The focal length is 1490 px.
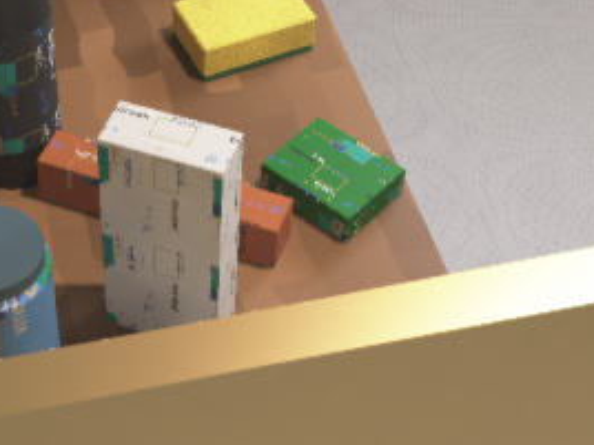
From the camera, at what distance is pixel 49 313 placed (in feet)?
3.16

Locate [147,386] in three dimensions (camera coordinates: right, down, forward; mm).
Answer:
(-43, 47, 424)

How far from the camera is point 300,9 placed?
1242 millimetres

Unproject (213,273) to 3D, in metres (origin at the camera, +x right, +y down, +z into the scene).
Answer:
(-0.055, 0.034, 0.981)

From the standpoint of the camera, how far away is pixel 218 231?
94.9cm

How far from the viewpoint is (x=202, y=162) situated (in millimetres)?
914

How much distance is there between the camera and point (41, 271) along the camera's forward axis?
934 millimetres

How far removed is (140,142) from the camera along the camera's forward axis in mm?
922

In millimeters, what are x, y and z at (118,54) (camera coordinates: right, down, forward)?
(-150, -142, 1249)

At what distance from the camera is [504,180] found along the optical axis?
86.90 inches

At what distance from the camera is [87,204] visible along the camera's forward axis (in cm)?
112.3

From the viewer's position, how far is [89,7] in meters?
1.29
